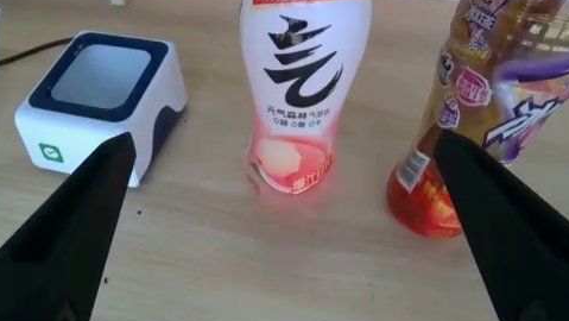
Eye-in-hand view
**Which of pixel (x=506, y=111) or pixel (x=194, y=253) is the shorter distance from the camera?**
Pixel (x=506, y=111).

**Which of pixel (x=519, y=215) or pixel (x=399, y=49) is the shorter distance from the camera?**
Pixel (x=519, y=215).

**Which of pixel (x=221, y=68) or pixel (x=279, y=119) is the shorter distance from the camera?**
Pixel (x=279, y=119).

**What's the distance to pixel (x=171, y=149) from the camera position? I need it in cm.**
30.3 centimetres.

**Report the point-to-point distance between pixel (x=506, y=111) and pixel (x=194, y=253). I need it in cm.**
19.1 centimetres.

